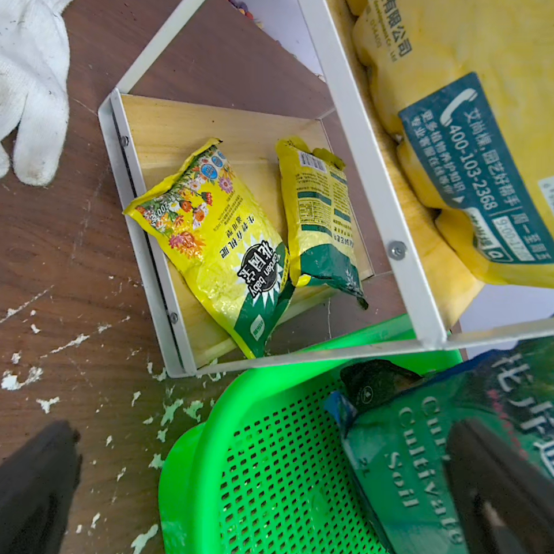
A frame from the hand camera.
**how far ahead of the gripper tips is the green basket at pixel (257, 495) along its axis
[millimeters]**
115 mm

**what's the in-plane offset to the green basket from the tool tip's line
[millimeters]**
right by 1 mm and down by 224 mm

